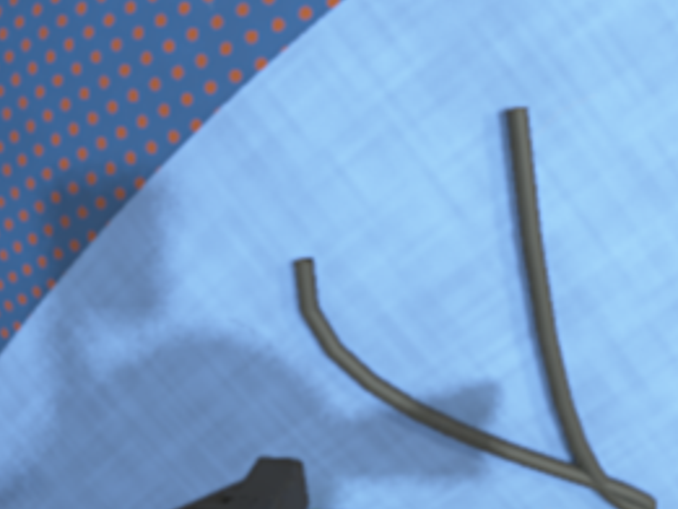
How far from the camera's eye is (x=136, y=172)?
0.222 metres

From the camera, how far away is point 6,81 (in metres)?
0.227

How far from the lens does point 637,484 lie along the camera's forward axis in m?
0.209

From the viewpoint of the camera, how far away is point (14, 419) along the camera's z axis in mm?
268

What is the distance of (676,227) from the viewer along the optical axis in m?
0.183

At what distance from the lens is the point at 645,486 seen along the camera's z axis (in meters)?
0.208
